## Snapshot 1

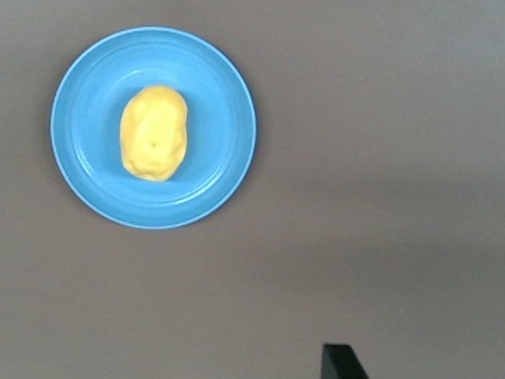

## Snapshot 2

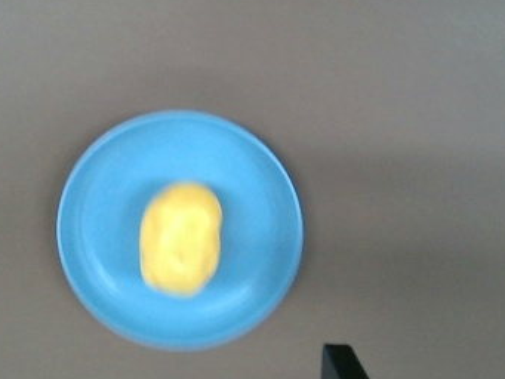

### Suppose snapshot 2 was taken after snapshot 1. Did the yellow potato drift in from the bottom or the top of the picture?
the top

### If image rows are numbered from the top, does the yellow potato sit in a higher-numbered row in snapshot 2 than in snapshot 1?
yes

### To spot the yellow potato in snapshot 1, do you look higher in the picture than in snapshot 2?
yes

